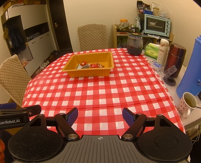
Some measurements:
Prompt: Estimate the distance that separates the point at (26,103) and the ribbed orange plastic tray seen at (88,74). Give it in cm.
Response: About 39.9 cm.

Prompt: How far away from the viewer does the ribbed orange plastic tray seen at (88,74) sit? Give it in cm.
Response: Approximately 49.4 cm.

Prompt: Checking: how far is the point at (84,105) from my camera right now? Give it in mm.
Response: Close to 375 mm.

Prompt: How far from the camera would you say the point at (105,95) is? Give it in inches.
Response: Roughly 16.0 in.

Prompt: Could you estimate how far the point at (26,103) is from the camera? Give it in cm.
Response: The point at (26,103) sits about 40.1 cm away.

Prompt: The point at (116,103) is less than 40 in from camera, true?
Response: Yes.

